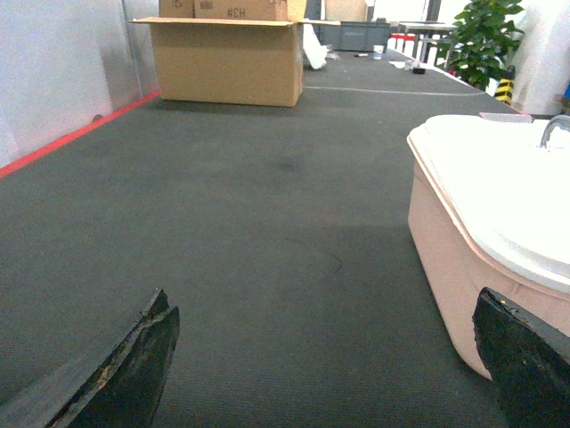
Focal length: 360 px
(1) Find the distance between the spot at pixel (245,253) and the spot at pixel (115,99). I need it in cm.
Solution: 91.3 cm
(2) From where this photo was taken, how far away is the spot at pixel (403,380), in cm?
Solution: 32.7 cm
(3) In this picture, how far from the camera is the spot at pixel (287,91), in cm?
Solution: 115.4 cm
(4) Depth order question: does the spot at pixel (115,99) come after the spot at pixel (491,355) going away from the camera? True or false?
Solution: True
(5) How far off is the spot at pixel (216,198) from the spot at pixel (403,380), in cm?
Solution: 42.0 cm
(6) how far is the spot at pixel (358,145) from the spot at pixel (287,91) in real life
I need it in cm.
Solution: 40.3 cm
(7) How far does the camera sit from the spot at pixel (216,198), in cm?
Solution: 62.2 cm
